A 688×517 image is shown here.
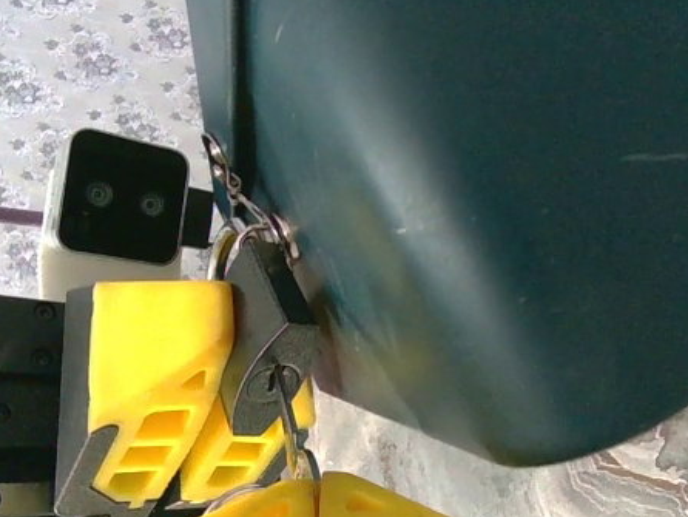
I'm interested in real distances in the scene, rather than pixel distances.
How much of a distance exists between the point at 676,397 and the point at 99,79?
27.89 inches

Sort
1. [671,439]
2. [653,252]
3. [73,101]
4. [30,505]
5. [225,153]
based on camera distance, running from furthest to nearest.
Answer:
1. [73,101]
2. [671,439]
3. [30,505]
4. [225,153]
5. [653,252]

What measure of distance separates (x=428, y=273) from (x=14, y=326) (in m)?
0.15

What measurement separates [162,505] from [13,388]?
0.06 metres

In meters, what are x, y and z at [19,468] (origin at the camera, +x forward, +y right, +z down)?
(0.162, -0.092, 0.059)

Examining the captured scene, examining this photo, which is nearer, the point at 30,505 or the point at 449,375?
the point at 449,375

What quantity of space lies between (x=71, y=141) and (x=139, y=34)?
0.55 metres

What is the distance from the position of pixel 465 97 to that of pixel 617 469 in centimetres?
17.6

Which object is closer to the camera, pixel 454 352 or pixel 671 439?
pixel 454 352

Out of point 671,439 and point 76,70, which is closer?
point 671,439

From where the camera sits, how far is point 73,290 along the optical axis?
0.511 ft

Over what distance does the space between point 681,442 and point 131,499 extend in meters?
0.15

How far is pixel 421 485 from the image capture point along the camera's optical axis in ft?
0.99

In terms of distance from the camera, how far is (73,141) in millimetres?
189

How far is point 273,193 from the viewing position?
119mm

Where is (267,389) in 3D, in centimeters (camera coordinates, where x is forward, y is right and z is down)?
(12.1, -1.6, 2.7)

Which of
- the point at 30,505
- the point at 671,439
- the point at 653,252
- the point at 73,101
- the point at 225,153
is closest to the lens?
the point at 653,252

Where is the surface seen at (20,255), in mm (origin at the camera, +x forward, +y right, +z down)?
(628, -349, -3)

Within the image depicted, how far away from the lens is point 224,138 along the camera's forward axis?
0.390 ft

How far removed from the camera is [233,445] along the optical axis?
14.5 cm

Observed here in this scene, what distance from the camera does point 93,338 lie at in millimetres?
128

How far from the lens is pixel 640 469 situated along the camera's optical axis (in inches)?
7.32

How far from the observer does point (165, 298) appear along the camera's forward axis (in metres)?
0.13
